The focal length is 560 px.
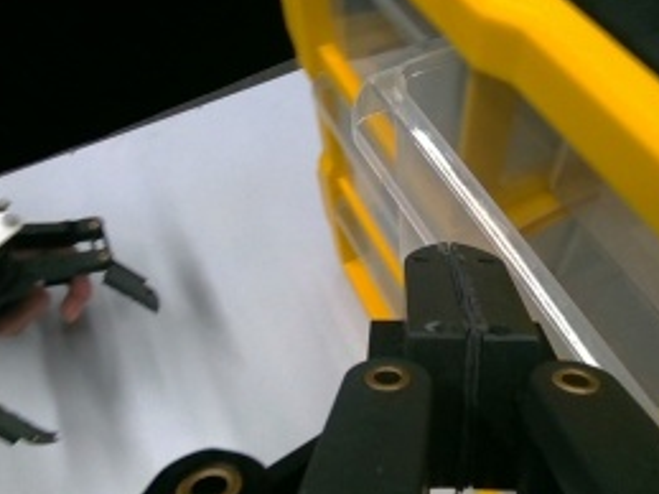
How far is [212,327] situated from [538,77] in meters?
0.36

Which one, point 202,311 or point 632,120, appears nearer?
point 632,120

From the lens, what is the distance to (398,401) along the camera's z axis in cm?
6.7

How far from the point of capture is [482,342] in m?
0.08

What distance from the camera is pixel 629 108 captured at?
0.09 meters

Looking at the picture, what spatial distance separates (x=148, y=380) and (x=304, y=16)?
0.940ft

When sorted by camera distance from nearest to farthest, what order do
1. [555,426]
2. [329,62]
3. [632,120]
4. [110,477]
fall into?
[555,426]
[632,120]
[329,62]
[110,477]

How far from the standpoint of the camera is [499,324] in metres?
0.08

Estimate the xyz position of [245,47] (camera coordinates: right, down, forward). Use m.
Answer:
(-0.169, -0.411, 1.162)

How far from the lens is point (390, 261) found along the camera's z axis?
305mm

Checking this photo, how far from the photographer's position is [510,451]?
0.08m

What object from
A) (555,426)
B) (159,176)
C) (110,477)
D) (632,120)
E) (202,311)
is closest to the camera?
(555,426)

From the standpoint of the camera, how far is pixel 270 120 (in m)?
0.55

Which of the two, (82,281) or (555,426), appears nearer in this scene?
(555,426)

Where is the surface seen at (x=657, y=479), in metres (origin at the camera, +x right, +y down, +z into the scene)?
(0.032, 0.023, 0.051)

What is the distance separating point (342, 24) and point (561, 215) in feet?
0.43

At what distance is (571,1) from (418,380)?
90 mm

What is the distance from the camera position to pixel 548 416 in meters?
0.06

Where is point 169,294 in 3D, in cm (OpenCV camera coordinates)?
(-12.6, 3.8, 45.7)

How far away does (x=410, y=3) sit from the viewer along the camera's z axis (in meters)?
0.15

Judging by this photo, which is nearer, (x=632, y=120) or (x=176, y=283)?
(x=632, y=120)

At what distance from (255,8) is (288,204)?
760 millimetres

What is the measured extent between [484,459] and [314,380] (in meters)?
0.33
